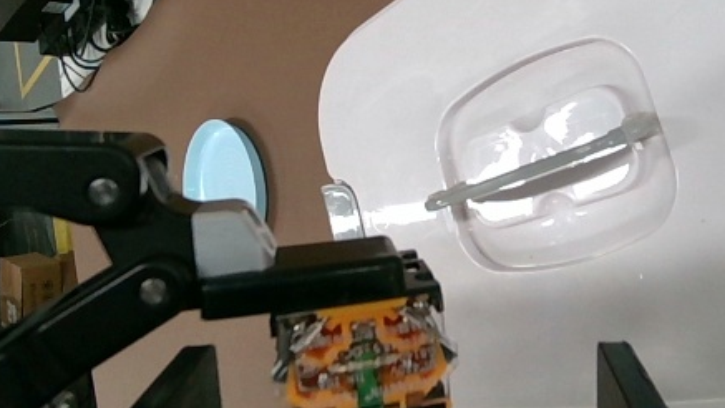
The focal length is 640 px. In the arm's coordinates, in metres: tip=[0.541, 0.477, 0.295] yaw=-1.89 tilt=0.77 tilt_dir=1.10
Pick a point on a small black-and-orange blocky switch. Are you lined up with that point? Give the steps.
Small black-and-orange blocky switch: at (365, 359)
Where the gripper would land if it went straight down: (659, 259)
Error right in the image ≈ 0.023 m, ignoring height (the point only appears left of the landing spot because of the viewpoint)
Error up in the image ≈ 0.014 m, ignoring height (the point only appears below the landing spot because of the viewpoint)
Image right, in the arm's axes = (cos(yaw), sin(yaw)) = (cos(-1.89), sin(-1.89)) = (-0.314, -0.949)
Image up, in the arm's axes = (-sin(yaw), cos(yaw)) = (0.949, -0.314)
Move = error right × image right + error up × image up = 0.023 × (-0.314, -0.949) + 0.014 × (0.949, -0.314) = (0.006, -0.026) m
Target = tip + move = (0.541, 0.477) + (0.006, -0.026) = (0.547, 0.451) m
Length of the move = √(0.006² + (-0.026)²) = 0.027 m
Lined up (within 0.02 m)? 0.027 ≥ 0.02, so no
